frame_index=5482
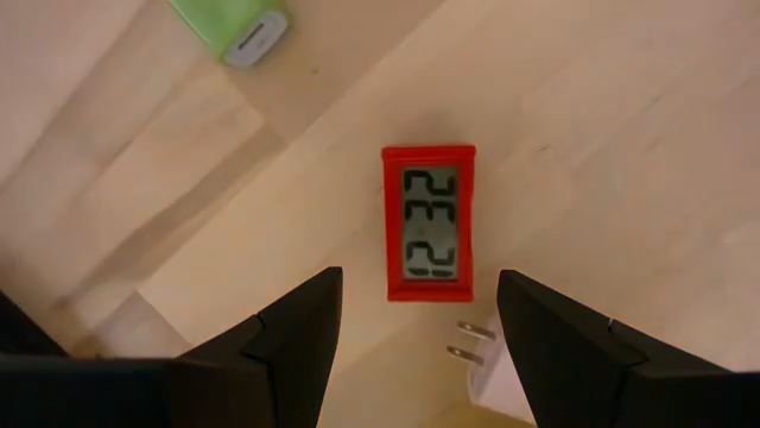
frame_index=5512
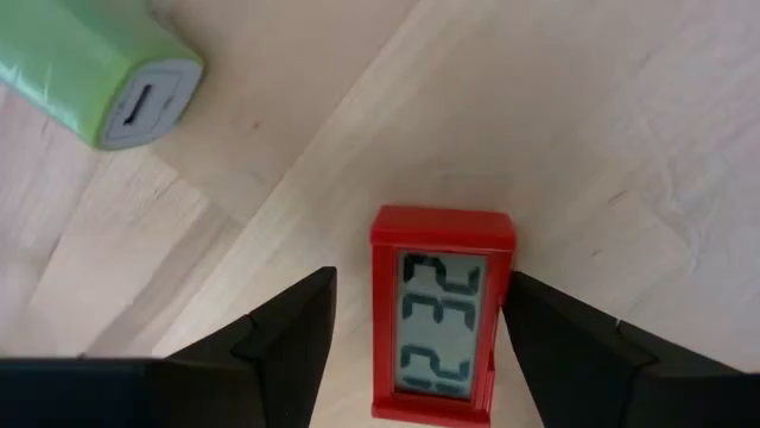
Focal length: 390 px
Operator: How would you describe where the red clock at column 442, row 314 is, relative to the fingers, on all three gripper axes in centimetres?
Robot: Right by 0.6 centimeters, down by 0.4 centimeters, back by 0.9 centimeters.
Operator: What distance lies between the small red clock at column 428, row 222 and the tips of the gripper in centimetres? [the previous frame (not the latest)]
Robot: 4.7 centimeters.
